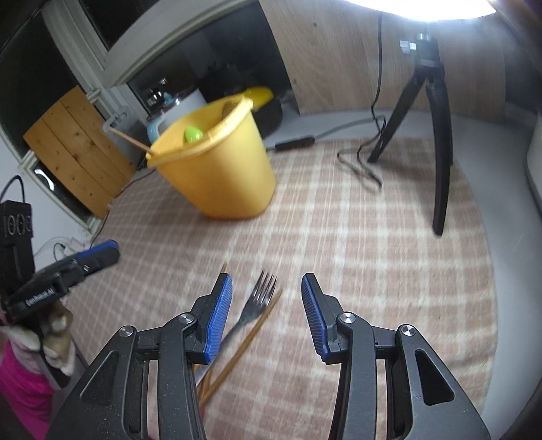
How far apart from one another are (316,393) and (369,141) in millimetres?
359

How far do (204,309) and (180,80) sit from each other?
0.716 meters

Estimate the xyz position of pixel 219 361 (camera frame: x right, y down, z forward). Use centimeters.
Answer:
(-5.3, 15.0, 19.0)

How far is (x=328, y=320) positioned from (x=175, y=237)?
1.037 ft

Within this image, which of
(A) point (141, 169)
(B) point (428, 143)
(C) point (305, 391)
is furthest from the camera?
(A) point (141, 169)

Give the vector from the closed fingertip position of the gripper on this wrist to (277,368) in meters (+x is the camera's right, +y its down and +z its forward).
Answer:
(0.008, 0.103, 0.040)

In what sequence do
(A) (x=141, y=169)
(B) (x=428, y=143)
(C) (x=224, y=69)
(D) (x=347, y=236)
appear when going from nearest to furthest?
1. (D) (x=347, y=236)
2. (B) (x=428, y=143)
3. (C) (x=224, y=69)
4. (A) (x=141, y=169)

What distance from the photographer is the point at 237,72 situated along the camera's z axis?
47.5 centimetres

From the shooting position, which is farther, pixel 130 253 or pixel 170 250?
pixel 130 253

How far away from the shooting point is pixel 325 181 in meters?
0.284

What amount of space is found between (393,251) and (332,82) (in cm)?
35.8

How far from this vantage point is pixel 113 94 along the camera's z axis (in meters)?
0.502

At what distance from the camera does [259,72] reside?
18.36 inches

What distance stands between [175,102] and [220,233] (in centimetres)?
35.8

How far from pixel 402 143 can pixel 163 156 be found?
35.1 cm

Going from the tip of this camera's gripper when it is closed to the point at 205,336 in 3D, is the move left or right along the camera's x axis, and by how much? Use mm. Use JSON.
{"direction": "left", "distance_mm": 24}

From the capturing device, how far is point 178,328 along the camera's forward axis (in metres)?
0.068

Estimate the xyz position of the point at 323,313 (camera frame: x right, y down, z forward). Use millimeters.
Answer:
(24, 38, 83)

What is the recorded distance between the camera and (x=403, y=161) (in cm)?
25.1

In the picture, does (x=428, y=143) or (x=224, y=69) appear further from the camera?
(x=224, y=69)

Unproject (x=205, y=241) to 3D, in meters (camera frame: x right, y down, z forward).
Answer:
(-0.092, 0.025, 0.300)

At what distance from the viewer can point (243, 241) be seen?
27.5 cm

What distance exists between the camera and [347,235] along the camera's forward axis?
22.5cm

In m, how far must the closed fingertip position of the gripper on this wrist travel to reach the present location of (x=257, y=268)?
0.117

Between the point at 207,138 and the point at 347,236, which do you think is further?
the point at 347,236

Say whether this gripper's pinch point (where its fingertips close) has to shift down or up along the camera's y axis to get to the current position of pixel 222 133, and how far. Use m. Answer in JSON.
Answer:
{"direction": "up", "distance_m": 0.124}

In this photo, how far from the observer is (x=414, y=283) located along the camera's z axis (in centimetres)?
16.4
